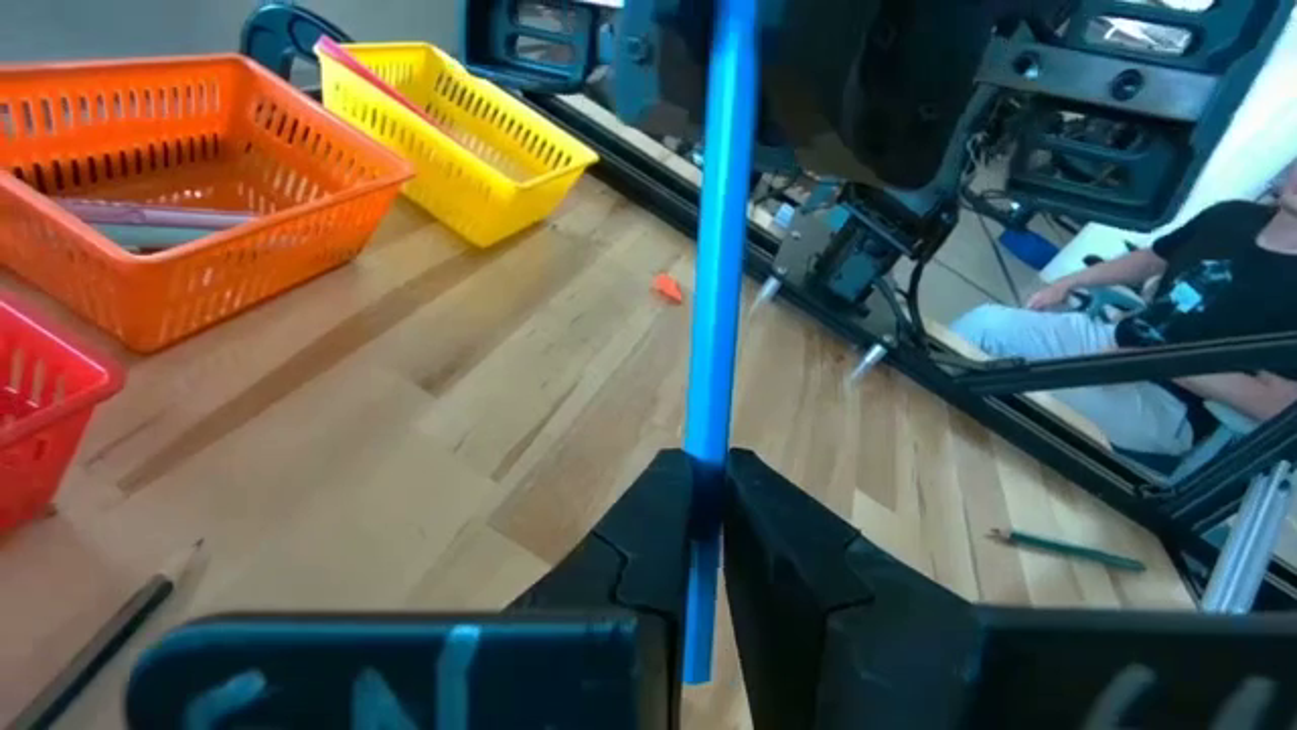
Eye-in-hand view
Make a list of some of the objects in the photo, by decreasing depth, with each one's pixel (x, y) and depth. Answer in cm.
1. yellow plastic basket: [475, 193], 38.3 cm
2. orange plastic basket: [209, 130], 33.0 cm
3. purple pen: [92, 211], 26.7 cm
4. red plastic basket: [49, 388], 18.0 cm
5. black pencil: [92, 653], 17.4 cm

